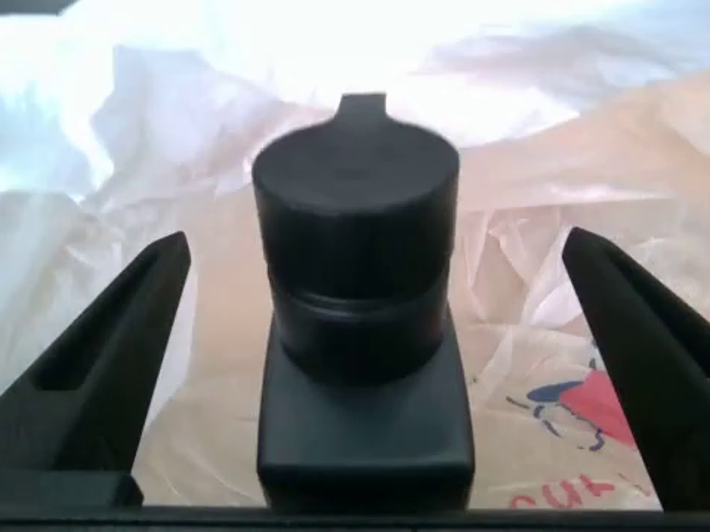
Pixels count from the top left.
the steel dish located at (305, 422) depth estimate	not in view
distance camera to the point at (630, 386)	95mm
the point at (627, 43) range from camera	105mm
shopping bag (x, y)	(6, 176)
